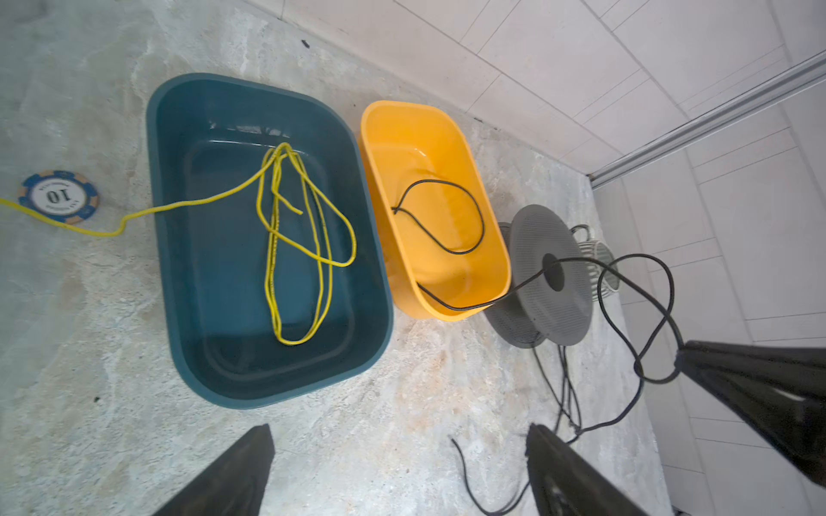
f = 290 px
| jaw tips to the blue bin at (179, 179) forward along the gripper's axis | 19.7 cm |
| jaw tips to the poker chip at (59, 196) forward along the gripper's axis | 15.7 cm |
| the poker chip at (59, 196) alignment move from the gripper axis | left: 24.9 cm, up: 4.1 cm |
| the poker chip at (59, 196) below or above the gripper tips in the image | above |
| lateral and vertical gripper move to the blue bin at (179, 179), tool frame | left: 18.5 cm, up: 4.5 cm |
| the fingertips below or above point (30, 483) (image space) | above |
